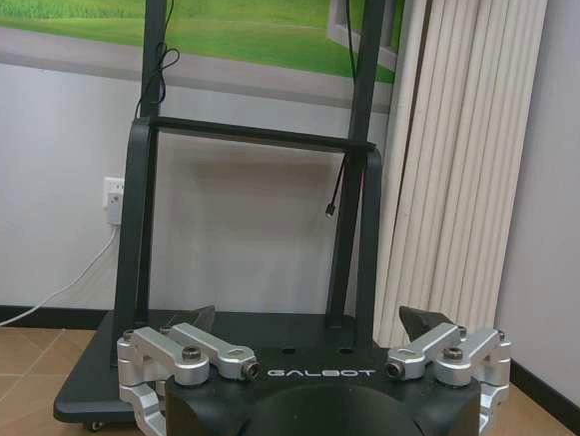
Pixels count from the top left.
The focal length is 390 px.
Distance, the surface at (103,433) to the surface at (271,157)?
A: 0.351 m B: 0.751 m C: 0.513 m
B
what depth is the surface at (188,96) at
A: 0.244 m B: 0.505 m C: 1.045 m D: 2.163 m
C
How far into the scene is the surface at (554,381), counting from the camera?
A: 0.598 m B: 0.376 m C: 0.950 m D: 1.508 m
C
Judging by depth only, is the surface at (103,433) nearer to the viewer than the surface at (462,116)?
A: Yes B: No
A
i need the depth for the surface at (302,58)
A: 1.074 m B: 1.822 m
A
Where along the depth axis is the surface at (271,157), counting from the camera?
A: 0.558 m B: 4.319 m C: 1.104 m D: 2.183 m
C
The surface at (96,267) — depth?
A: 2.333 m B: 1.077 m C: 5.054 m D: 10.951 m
B
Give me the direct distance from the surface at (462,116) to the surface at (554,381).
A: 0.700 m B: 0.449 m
A
